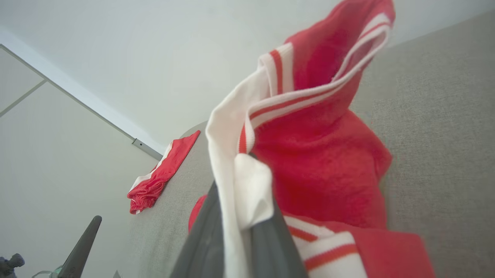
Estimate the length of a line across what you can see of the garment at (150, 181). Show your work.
True span ≈ 24.4 cm
Endpoints: (130, 212), (181, 138)
Apparent span = √((181 − 130)² + (212 − 138)²) = 90 px
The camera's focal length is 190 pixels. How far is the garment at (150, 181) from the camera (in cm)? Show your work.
Depth = focal length × true span / apparent span = 190 × 24.4 / 90 = 51.5 cm
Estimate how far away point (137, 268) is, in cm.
39.0
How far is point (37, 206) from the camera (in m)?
0.794
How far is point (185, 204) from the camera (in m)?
0.381
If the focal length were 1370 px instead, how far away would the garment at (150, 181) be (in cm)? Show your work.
Depth = focal length × true span / apparent span = 1370 × 24.4 / 90 = 371.4 cm
